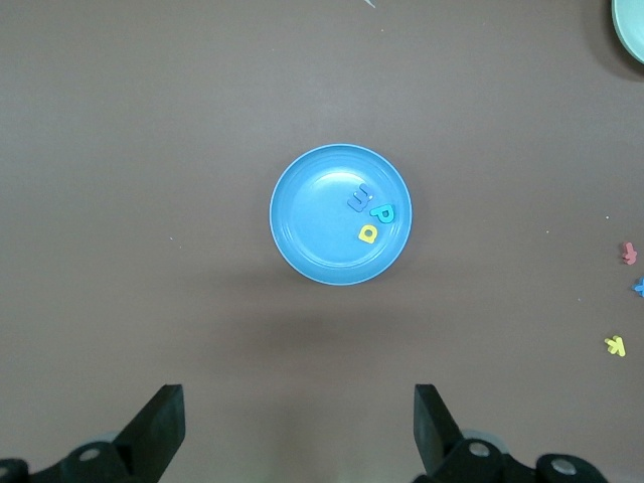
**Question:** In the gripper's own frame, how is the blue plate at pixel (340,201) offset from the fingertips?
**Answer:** Right by 3.2 centimeters / up by 9.0 centimeters / forward by 40.1 centimeters.

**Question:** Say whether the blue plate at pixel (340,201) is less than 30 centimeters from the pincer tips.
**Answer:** No.

